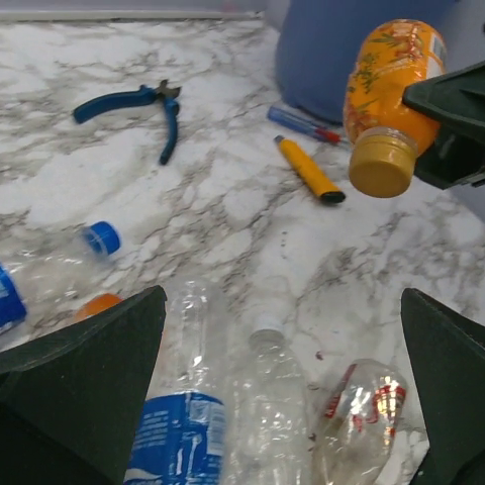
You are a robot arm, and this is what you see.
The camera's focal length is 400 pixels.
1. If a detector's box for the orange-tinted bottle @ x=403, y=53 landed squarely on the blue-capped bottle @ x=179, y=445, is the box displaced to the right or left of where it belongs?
left
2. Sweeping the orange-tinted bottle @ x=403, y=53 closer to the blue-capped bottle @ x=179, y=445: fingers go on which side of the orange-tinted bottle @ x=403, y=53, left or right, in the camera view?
right
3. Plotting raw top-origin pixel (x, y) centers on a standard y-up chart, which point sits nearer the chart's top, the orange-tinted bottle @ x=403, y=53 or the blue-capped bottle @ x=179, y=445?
the blue-capped bottle
